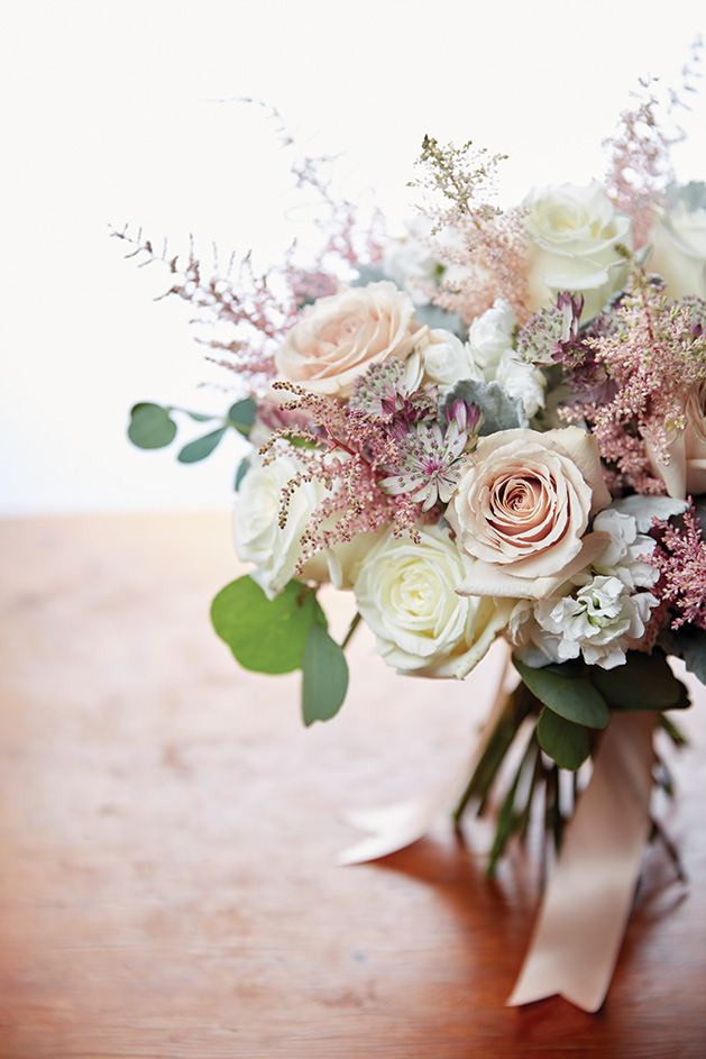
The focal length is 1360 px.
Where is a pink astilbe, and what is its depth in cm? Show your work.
Location: (648, 147)
Edges: (636, 246), (699, 35)
Size in the image = sqrt((699 - 636)**2 + (246 - 35)**2) = 220 px
True size ~ 10.2 cm
Distance = focal length * true size / size in the image = 1360 * 10.2 / 220 = 63.1 cm
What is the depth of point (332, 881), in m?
0.735
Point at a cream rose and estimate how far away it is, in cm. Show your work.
Location: (528, 510)
Edges: (489, 593), (568, 427)
Size in the image = sqrt((568 - 489)**2 + (593 - 427)**2) = 184 px
True size ~ 7.5 cm
Distance = focal length * true size / size in the image = 1360 * 7.5 / 184 = 55.4 cm
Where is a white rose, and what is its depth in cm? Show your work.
Location: (424, 605)
Edges: (376, 545), (473, 666)
Size in the image = sqrt((473 - 376)**2 + (666 - 545)**2) = 155 px
True size ~ 6.7 cm
Distance = focal length * true size / size in the image = 1360 * 6.7 / 155 = 58.8 cm
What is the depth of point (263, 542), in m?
0.631
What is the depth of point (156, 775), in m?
0.824
